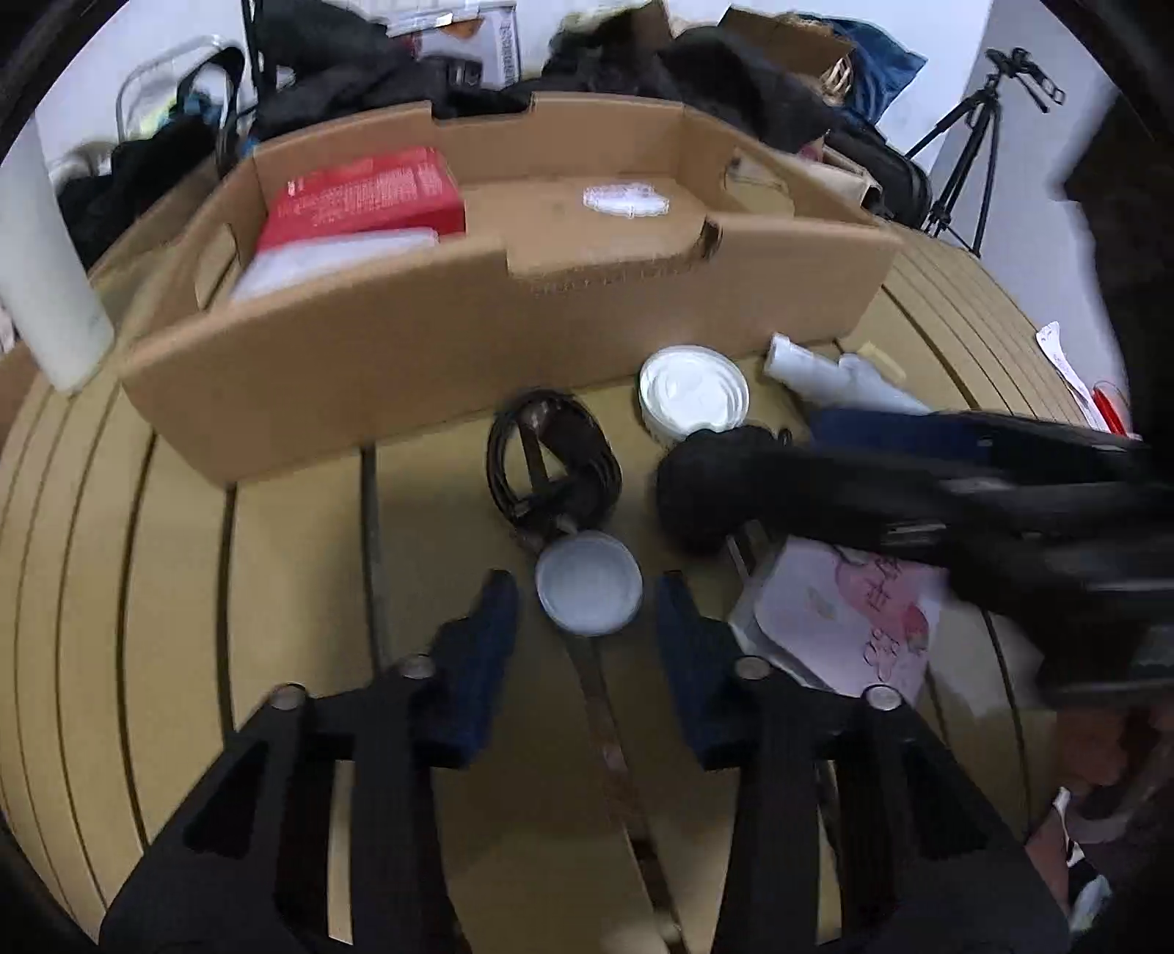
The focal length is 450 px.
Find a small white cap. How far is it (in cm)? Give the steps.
Position in the image: (588, 581)
Endpoints: (540, 601), (639, 568)
Span in pixels = sqrt((639 - 540)**2 + (601 - 568)**2) = 104 px
Actual span ~ 2.9 cm
Distance from the camera = focal length * actual span / span in pixels = 450 * 2.9 / 104 = 12.5 cm
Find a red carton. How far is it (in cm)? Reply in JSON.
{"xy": [397, 190], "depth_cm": 18.3}
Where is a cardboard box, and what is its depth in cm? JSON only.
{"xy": [560, 293], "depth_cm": 12.6}
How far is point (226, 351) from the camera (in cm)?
8.9
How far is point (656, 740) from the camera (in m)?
0.108
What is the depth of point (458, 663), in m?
0.081
